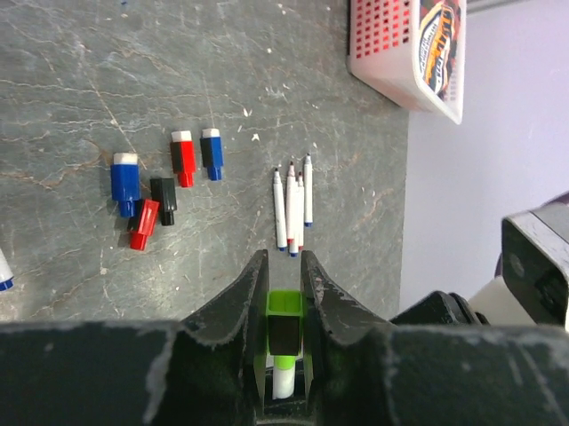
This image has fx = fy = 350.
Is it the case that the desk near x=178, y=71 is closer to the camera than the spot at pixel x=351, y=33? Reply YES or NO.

YES

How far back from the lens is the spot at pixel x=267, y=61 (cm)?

34.0 centimetres

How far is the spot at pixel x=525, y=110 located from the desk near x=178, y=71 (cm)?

67.3 centimetres

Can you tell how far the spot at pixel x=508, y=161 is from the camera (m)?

0.671 metres

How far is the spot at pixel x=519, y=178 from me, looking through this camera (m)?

0.661 metres

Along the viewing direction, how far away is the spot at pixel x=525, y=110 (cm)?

65.5 centimetres

